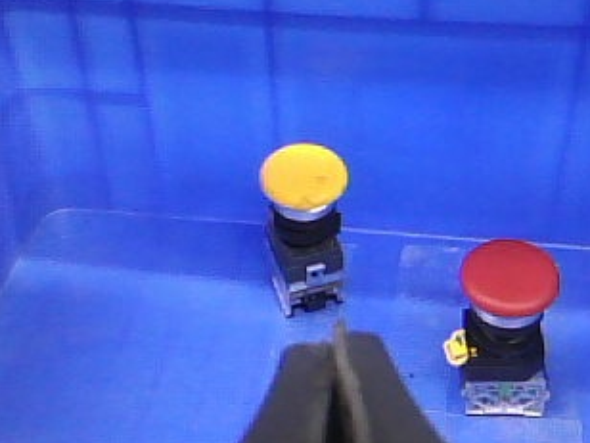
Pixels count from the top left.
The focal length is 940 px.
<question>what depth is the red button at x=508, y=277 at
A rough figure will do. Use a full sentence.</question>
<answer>In this image, the depth of the red button at x=508, y=277 is roughly 0.37 metres.</answer>
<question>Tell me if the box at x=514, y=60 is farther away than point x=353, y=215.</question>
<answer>Nope</answer>
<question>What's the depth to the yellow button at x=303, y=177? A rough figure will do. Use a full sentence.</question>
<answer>The distance between the lens and the yellow button at x=303, y=177 is 0.41 metres.</answer>
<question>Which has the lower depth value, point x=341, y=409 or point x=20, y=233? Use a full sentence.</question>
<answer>Of point x=341, y=409 and point x=20, y=233, the one in front from the camera's view is point x=341, y=409.</answer>
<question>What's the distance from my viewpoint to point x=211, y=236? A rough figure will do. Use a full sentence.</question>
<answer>The camera depth at point x=211, y=236 is 0.50 metres.</answer>
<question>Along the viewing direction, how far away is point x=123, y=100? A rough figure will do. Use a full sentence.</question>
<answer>Point x=123, y=100 appears at a camera distance of 0.46 metres.</answer>
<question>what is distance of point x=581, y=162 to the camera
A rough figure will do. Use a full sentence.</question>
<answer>Point x=581, y=162 has a depth from the camera of 0.44 metres.</answer>
